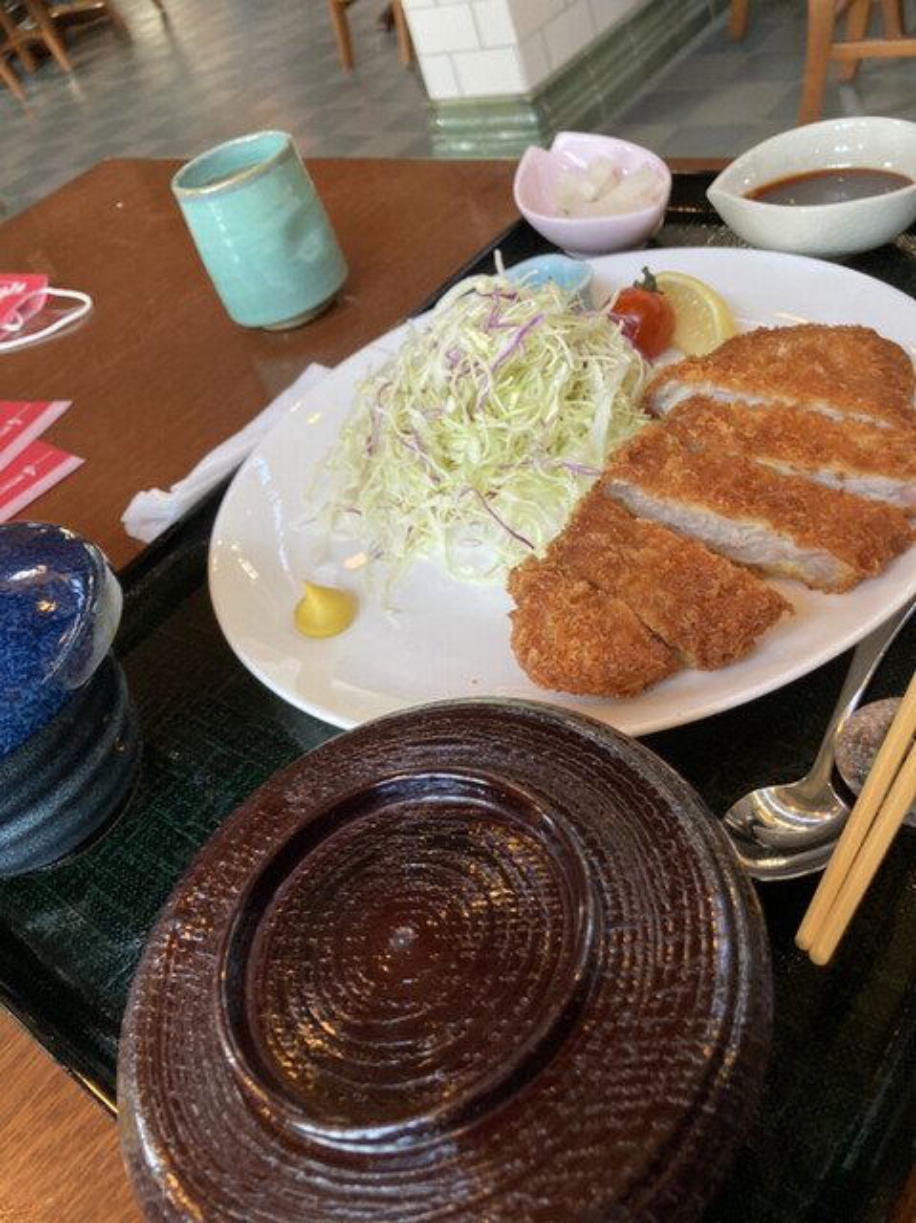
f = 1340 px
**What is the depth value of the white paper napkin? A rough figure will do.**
roughly 56 centimetres

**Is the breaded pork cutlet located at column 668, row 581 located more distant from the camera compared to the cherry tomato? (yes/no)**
no

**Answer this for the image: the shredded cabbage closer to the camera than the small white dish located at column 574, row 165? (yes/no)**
yes

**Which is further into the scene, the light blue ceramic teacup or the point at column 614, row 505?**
the light blue ceramic teacup

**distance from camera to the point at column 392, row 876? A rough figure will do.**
roughly 33 centimetres

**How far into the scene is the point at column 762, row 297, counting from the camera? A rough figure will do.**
roughly 56 centimetres

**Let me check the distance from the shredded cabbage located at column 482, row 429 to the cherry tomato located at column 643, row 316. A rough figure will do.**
roughly 8 centimetres

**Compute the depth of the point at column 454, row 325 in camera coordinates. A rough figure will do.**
roughly 55 centimetres

